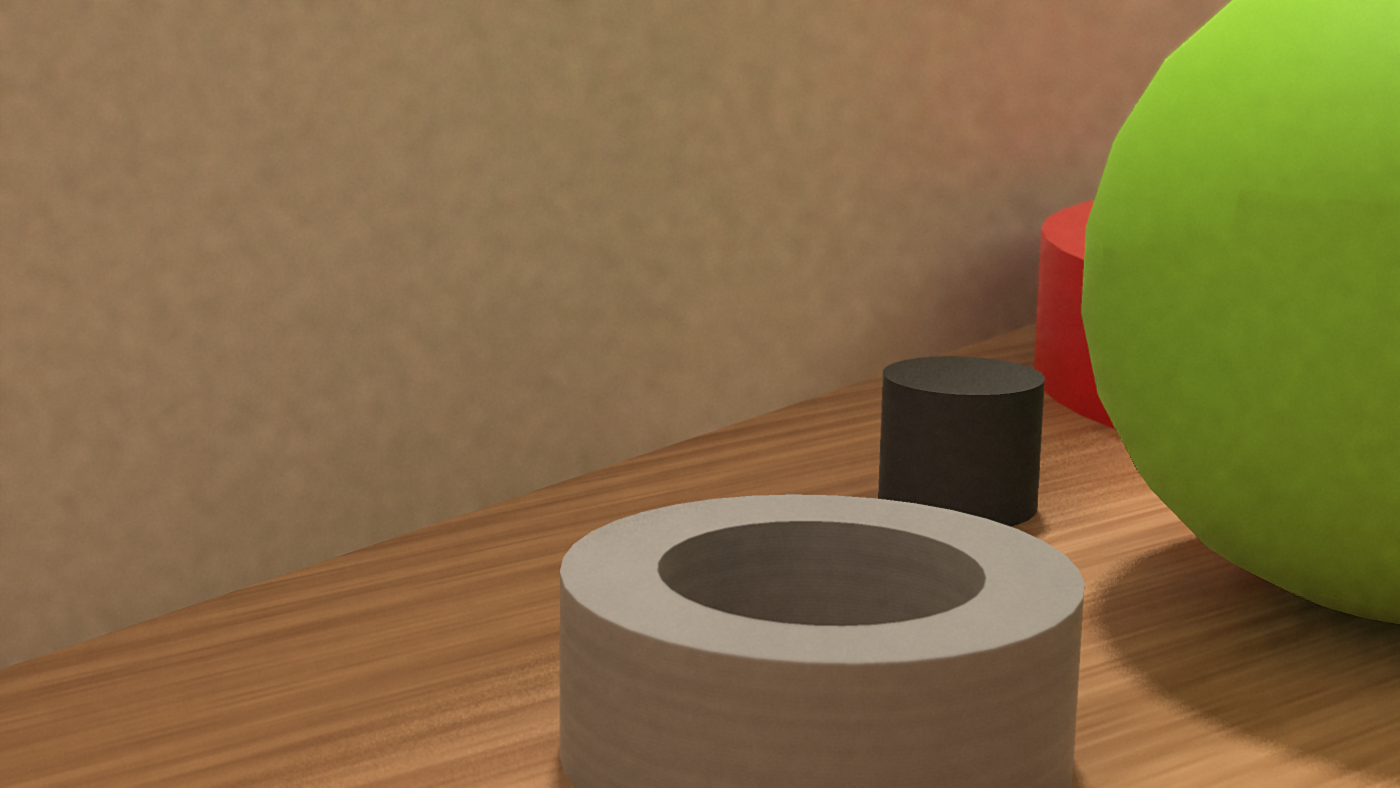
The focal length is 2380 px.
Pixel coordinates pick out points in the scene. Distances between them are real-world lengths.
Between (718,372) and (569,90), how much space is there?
57mm

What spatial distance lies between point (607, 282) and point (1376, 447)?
0.12m

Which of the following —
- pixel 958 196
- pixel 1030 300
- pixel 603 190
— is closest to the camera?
pixel 603 190

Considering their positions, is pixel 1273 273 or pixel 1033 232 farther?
pixel 1033 232

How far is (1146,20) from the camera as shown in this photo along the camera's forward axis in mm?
445

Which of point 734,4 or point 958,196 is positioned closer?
point 734,4

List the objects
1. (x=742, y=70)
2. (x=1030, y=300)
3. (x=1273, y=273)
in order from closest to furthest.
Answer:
1. (x=1273, y=273)
2. (x=742, y=70)
3. (x=1030, y=300)

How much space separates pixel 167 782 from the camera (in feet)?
0.74

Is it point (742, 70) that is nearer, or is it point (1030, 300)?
point (742, 70)

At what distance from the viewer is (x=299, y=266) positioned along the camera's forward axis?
0.920ft

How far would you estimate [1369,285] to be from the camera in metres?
0.24

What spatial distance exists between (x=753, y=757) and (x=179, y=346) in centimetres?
9.3

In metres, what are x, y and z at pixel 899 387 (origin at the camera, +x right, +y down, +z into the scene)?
(0.026, -0.001, 0.308)

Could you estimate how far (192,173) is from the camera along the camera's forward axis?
26.5 cm

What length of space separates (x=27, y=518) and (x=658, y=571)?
0.233 ft

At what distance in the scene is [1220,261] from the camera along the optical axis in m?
0.25

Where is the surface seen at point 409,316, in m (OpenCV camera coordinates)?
(-0.036, -0.010, 0.297)

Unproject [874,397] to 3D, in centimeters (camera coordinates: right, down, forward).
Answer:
(2.7, 0.1, 37.5)

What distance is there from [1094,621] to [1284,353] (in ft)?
0.15

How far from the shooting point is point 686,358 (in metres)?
0.35

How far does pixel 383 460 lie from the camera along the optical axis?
29.8 cm

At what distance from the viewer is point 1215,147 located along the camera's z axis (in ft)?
0.83

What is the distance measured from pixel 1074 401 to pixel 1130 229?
0.351 ft
